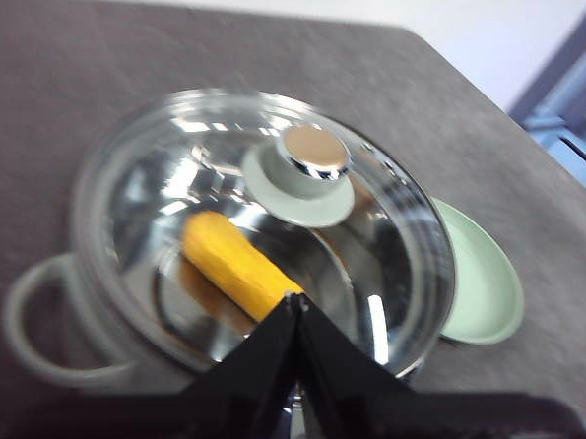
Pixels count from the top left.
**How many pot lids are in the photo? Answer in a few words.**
One lid

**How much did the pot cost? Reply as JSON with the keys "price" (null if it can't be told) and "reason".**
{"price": null, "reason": "The photo doesn't show what the pot cost."}

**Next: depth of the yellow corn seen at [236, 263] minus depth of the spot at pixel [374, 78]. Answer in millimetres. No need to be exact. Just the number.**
-496

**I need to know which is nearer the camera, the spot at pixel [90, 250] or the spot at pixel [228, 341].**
spot at pixel [90, 250]

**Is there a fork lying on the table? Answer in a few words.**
No, there isn't

